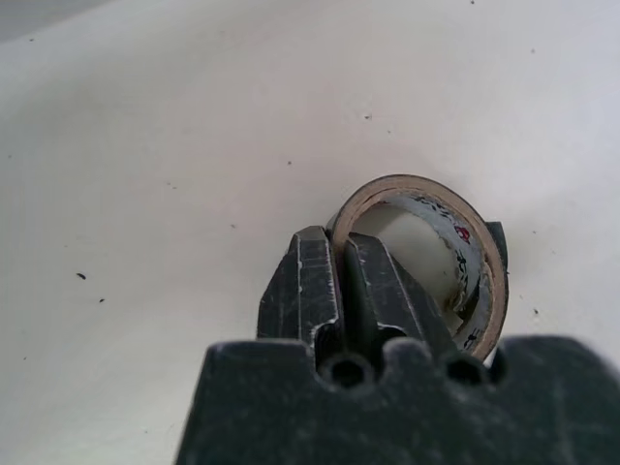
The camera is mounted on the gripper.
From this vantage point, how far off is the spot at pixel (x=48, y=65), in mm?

Roughly 122mm

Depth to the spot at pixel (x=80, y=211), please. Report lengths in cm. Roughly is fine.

Roughly 12cm

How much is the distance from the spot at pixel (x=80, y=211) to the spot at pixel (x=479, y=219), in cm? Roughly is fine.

Roughly 12cm

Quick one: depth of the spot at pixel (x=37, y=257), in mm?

Roughly 115mm

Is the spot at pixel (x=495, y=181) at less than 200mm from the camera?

Yep

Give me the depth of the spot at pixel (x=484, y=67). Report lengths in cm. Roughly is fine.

Roughly 13cm

